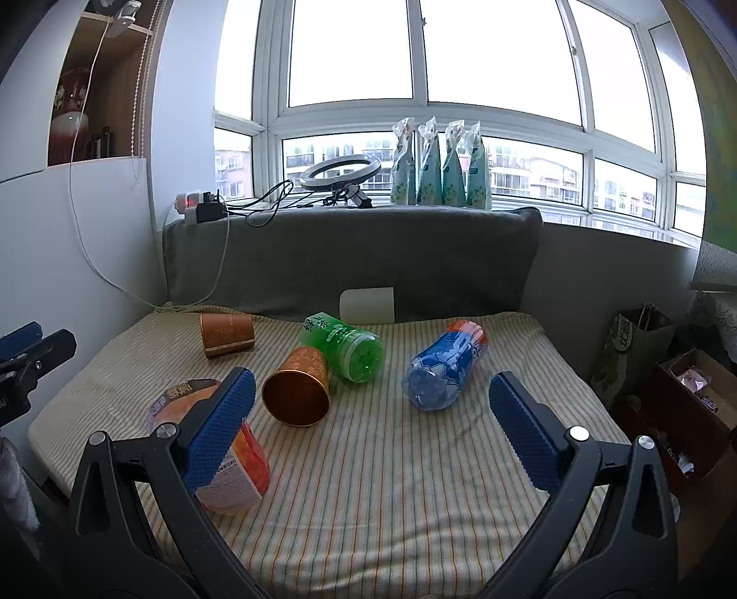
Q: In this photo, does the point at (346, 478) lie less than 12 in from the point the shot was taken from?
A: Yes
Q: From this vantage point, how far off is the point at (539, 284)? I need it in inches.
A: About 19.6 in
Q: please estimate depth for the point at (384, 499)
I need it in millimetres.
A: About 189 mm
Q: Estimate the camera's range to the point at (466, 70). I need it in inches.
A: About 37.7 in
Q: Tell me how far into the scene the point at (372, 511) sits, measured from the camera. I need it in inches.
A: About 7.0 in
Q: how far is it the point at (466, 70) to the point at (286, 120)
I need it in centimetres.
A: About 87.1 cm
